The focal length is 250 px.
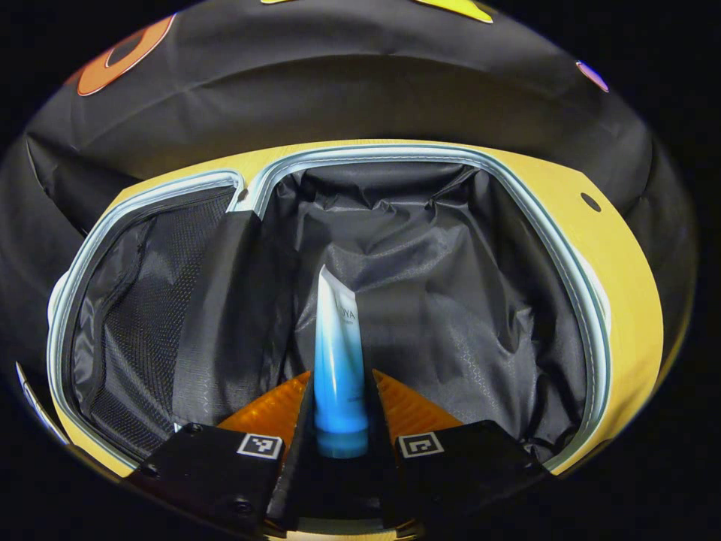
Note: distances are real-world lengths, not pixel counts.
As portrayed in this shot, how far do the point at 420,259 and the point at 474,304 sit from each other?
67 mm

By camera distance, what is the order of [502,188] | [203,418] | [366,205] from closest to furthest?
[203,418], [502,188], [366,205]

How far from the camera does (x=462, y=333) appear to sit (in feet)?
0.586

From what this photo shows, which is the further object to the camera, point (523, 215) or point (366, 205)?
point (366, 205)

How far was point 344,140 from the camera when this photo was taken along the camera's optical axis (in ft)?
1.116

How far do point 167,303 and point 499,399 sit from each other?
28.8cm

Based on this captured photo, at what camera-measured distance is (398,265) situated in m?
0.204

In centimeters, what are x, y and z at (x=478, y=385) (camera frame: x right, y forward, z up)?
(9.8, 15.6, -10.4)

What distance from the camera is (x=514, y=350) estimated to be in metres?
0.167

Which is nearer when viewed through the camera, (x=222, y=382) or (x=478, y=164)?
(x=222, y=382)

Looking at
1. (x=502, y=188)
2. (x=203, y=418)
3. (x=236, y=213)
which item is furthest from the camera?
(x=502, y=188)

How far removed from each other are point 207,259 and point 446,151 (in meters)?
0.232

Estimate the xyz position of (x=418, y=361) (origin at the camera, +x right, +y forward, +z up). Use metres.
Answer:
(0.045, 0.166, -0.078)

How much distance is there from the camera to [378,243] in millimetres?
211

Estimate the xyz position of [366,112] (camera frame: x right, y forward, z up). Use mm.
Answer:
(14, 294, 279)

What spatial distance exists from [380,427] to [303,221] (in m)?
0.207

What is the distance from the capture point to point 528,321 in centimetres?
17.5

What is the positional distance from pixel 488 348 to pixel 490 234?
12.4cm

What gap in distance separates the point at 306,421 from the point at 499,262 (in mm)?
216

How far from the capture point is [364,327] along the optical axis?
17.5 centimetres

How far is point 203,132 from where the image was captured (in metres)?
0.267

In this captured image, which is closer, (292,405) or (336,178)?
(292,405)

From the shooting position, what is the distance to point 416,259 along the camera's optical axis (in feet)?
0.681
